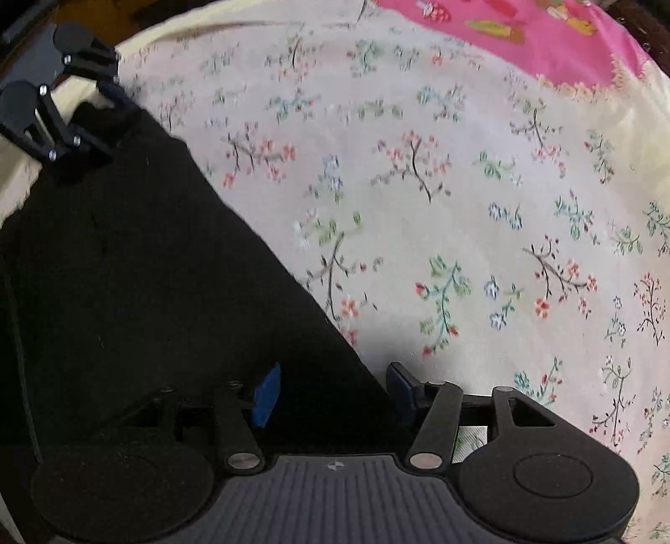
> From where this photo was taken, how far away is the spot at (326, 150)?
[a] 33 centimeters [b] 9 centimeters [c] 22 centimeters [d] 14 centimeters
c
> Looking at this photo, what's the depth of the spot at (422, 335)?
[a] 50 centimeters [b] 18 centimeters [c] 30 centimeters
b
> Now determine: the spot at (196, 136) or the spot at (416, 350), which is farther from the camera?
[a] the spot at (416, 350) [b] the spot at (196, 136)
b
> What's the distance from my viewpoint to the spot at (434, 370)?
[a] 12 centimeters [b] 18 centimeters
b
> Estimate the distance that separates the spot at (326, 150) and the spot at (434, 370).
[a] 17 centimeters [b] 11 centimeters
a
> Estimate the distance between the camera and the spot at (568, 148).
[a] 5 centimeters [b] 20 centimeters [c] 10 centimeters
b
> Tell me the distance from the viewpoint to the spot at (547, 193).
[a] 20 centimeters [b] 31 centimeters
a
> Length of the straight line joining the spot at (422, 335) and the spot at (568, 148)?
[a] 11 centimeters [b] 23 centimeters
b
